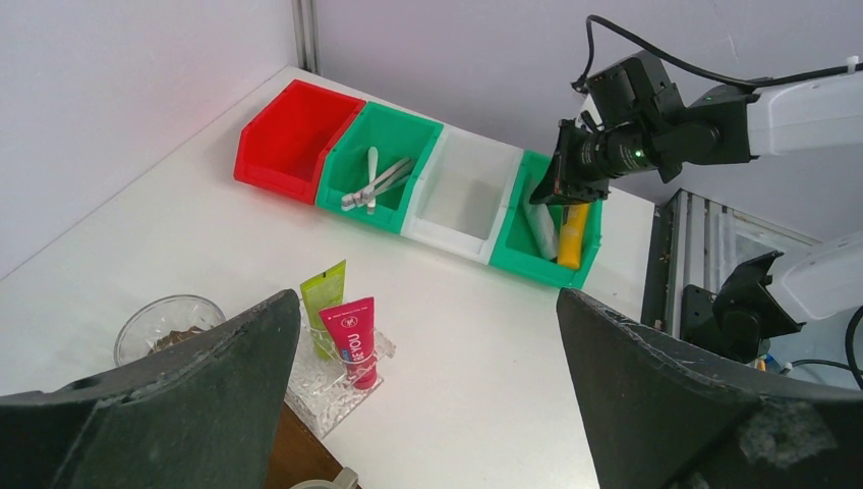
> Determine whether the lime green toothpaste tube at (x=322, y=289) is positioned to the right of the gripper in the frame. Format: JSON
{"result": false}
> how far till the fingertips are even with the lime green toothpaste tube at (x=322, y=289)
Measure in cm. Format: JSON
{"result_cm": 13.2}
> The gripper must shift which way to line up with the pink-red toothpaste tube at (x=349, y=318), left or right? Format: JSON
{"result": "left"}
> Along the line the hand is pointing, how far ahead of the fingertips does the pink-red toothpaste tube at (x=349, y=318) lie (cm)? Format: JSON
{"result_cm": 10.5}
